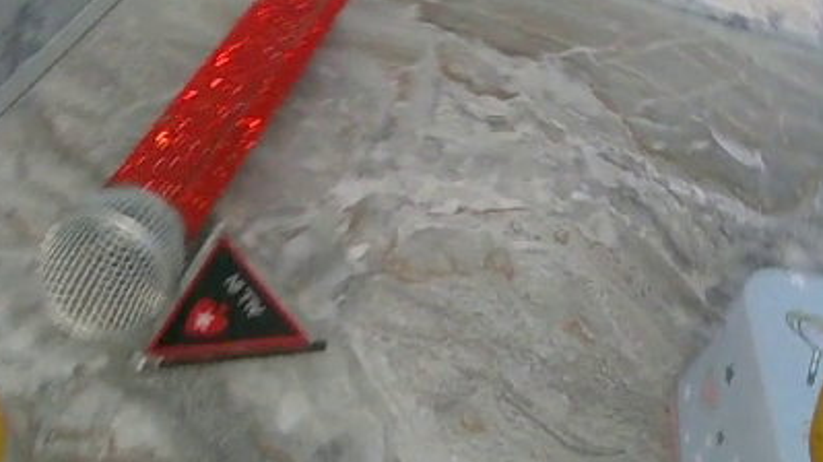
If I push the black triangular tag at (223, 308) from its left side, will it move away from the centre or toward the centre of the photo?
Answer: toward the centre
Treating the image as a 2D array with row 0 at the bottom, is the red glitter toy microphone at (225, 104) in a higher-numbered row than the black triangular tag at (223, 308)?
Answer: yes
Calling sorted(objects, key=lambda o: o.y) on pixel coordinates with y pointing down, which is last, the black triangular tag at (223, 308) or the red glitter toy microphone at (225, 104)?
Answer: the black triangular tag
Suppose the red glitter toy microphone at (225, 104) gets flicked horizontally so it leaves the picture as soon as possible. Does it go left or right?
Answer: left
